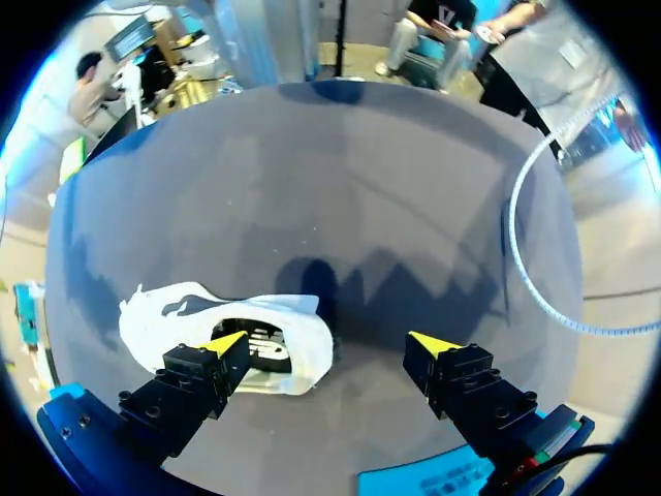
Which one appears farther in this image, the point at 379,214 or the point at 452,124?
the point at 452,124

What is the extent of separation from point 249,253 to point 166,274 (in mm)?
135

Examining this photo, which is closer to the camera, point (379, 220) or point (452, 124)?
point (379, 220)

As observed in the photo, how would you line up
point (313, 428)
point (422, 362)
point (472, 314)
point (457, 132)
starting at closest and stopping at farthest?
point (422, 362)
point (313, 428)
point (472, 314)
point (457, 132)

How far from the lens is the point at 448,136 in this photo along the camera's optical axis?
0.283 m

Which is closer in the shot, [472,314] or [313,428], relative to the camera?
[313,428]

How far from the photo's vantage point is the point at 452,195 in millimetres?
265

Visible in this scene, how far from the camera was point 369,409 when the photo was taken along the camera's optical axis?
0.219m

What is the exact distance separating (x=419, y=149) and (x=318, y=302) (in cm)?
25.7

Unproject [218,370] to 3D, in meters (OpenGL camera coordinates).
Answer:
(-0.043, -0.046, -0.069)

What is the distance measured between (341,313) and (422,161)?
0.235m

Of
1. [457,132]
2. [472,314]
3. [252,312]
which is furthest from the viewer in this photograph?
[457,132]

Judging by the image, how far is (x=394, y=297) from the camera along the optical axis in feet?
0.796

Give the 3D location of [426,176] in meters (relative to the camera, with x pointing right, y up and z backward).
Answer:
(0.135, 0.107, -0.269)

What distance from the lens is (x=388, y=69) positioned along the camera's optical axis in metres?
1.182

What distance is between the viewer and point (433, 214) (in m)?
0.260

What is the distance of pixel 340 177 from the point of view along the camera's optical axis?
266 millimetres

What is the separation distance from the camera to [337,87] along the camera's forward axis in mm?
296

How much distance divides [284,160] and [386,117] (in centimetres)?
17.5

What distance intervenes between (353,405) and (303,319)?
157mm

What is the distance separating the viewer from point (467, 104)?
302 millimetres

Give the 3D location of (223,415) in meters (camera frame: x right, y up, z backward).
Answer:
(-0.145, -0.224, -0.213)

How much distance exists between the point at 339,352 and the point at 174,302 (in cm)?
19.3
